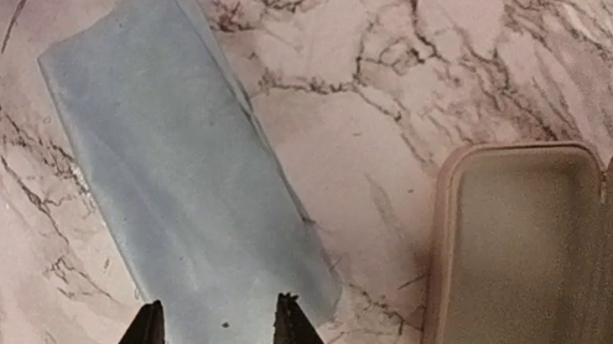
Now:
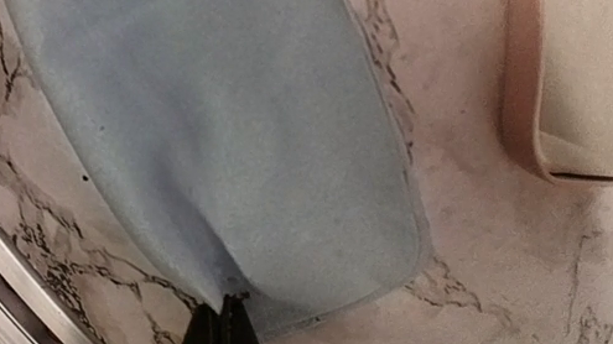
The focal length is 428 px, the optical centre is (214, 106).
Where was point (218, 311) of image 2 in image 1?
on the gripper
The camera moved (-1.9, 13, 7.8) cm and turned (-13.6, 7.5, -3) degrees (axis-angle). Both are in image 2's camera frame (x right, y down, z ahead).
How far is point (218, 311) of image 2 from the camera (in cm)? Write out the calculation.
In image 1: it moves with the camera, so can't triangulate
Depth ≈ 9.3 cm
